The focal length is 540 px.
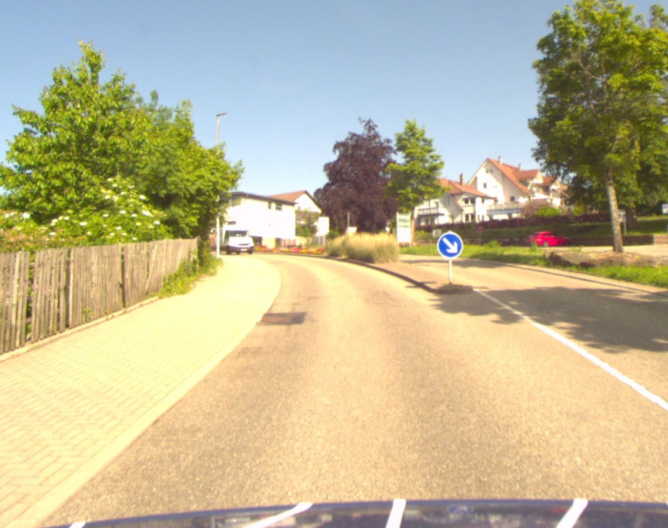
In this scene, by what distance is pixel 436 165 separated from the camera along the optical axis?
39739 mm

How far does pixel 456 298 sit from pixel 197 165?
9.78 m

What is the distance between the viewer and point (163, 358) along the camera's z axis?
7.47m

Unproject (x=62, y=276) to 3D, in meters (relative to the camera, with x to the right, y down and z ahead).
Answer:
(-3.85, 0.16, 8.39)

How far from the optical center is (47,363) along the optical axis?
7.40 m

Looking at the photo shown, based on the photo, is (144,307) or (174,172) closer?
(144,307)

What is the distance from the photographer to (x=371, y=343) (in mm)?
7918

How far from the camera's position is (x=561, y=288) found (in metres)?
13.3

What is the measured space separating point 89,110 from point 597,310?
13652 mm

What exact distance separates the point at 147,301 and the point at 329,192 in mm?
67282

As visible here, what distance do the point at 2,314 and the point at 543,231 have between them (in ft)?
182

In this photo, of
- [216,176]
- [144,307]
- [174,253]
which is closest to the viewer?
[144,307]

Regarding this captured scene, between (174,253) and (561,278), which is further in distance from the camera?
(561,278)

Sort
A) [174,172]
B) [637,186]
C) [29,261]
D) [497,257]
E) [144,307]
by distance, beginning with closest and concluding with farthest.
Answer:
[29,261] → [144,307] → [174,172] → [497,257] → [637,186]

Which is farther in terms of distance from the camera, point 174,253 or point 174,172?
point 174,172

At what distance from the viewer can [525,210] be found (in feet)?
238

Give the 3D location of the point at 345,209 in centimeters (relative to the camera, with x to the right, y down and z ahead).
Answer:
(213, -757, 7434)

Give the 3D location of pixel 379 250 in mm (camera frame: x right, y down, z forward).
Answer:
(2016, -575, 21821)

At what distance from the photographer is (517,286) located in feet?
46.0

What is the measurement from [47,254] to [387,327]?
17.9ft

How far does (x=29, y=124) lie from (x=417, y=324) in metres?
11.7

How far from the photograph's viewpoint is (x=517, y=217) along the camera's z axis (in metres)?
70.3

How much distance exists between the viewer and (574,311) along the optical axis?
9.74 meters
